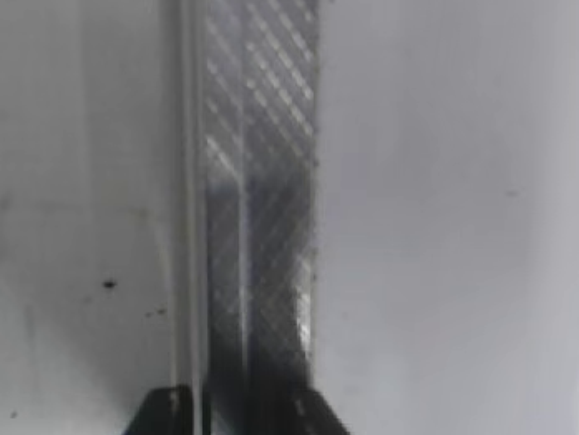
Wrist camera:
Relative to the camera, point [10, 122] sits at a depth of 10cm.
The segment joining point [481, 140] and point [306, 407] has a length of 4cm.
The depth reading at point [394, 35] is 11cm.
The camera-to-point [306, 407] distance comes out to 11cm.
